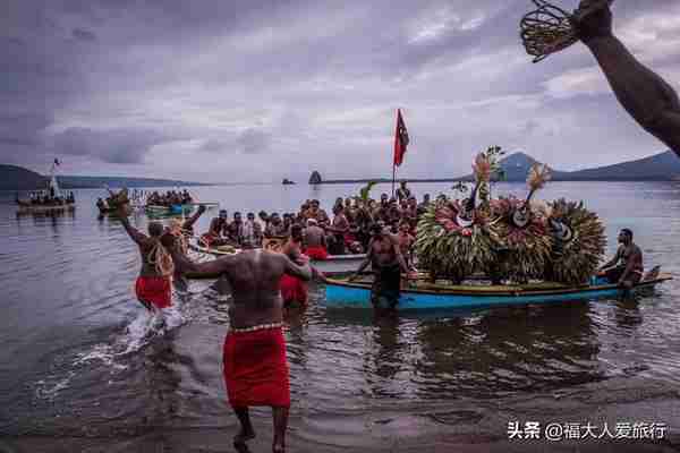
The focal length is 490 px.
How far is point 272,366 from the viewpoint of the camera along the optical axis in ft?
14.1

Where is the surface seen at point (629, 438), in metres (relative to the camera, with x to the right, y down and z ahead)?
(2.84, 2.09, 4.79)

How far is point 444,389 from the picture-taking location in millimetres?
6438

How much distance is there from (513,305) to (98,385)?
8.23m

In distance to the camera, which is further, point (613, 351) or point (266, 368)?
point (613, 351)

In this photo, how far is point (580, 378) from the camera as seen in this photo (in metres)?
6.72

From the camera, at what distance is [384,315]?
33.5 feet

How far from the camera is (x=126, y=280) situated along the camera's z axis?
15391 mm

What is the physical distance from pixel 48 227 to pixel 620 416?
133ft

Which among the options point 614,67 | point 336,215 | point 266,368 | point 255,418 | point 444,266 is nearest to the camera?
point 614,67

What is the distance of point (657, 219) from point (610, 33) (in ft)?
130

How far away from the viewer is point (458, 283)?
10.8 m

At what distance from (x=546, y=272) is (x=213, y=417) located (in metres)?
8.52

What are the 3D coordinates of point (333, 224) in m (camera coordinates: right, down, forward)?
(-0.21, -0.06, 16.33)

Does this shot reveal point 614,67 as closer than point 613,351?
Yes

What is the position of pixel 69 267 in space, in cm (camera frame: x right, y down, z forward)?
(-1009, 154, 1823)

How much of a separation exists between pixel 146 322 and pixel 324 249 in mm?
5927

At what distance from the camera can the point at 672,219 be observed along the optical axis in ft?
115

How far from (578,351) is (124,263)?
16.7 metres

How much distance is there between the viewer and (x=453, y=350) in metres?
8.08

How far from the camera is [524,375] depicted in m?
6.87

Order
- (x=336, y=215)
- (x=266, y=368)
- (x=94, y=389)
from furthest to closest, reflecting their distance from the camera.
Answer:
(x=336, y=215) > (x=94, y=389) > (x=266, y=368)
